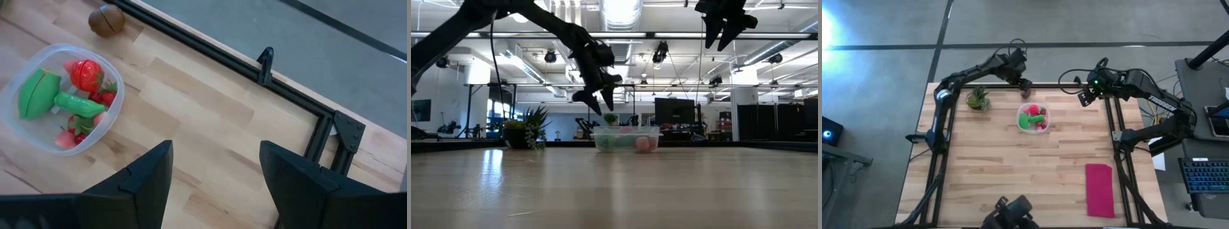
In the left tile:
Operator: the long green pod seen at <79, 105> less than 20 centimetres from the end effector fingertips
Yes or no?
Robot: No.
